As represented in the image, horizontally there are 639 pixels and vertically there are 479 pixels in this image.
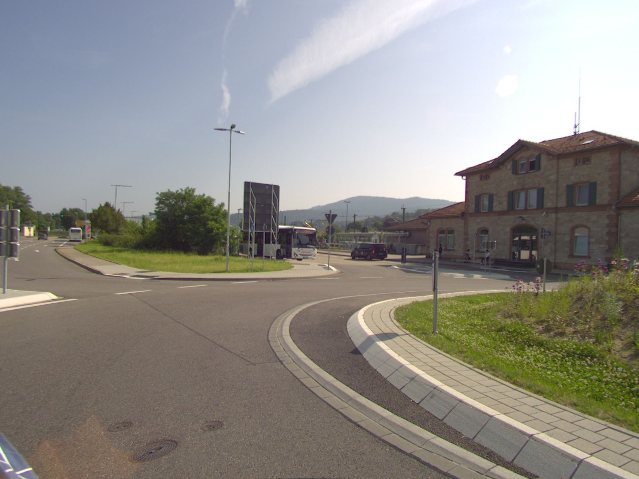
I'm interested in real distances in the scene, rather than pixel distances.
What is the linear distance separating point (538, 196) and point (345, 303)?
27.7 metres

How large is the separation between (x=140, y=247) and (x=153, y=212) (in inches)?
179

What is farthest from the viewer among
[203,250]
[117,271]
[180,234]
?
[180,234]

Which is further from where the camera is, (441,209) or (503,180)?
(441,209)

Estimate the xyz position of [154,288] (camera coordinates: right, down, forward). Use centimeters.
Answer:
(-658, 190, 1571)

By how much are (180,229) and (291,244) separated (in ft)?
41.0

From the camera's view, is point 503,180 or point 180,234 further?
point 180,234

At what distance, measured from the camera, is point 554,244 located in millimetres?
31377

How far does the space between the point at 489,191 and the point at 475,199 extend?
5.94 feet

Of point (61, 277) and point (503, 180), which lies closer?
point (61, 277)

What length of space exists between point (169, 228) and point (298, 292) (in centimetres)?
3026

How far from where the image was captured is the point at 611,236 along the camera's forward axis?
91.2ft

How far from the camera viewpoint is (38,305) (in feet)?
34.4

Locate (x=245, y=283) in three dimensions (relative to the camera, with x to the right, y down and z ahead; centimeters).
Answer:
(-359, 204, 1905)

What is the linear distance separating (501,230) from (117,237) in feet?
150

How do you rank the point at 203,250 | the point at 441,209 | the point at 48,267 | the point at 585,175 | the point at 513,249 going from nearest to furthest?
the point at 48,267
the point at 585,175
the point at 513,249
the point at 203,250
the point at 441,209

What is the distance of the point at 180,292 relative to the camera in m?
14.5

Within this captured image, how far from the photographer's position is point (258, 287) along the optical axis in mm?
16734

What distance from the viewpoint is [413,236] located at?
56.3 m

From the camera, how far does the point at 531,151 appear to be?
3335 cm

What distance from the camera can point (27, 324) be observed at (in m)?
7.73

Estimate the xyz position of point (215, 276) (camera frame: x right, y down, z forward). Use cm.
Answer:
(-558, 191, 2116)

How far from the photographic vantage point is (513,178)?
34.9 metres
